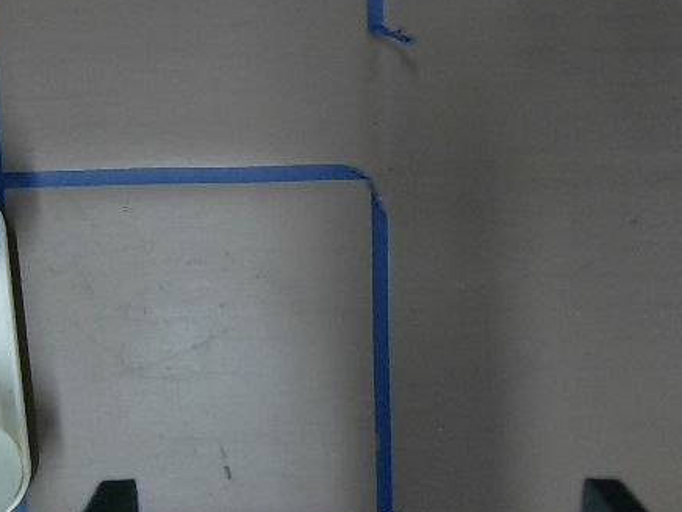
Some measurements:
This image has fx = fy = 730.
[request] Give me the depth of pixel (596, 207). (Unit: metres)
[reply] The camera is 0.461 meters from pixel (596, 207).
[request] Taking 0.3 meters as the threshold, is pixel (573, 464) beyond it from the camera? (yes/no)
[reply] Yes
[request] how far away is pixel (454, 90) from the camera in this shot
(Unit: metres)
[reply] About 0.447 meters.
[request] What is the distance between pixel (601, 60) and pixel (454, 90), measured point to point (metres)?
[reply] It's about 0.091 meters.
[request] What is the direct line distance between pixel (573, 464) and pixel (271, 143) (metres)?
[reply] Straight line: 0.286 meters.
